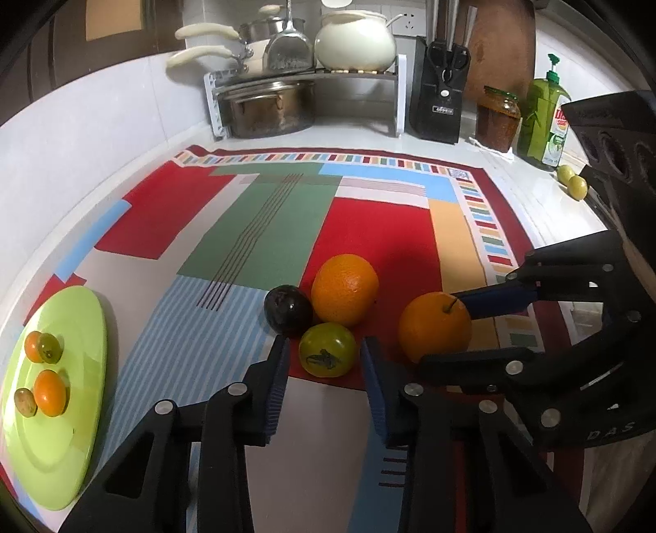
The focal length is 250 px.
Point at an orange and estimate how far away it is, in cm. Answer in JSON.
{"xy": [345, 287], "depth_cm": 12.6}
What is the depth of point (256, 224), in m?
0.226
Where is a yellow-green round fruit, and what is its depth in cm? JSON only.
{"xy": [326, 348], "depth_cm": 11.4}
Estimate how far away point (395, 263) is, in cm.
18.3
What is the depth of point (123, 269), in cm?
19.6
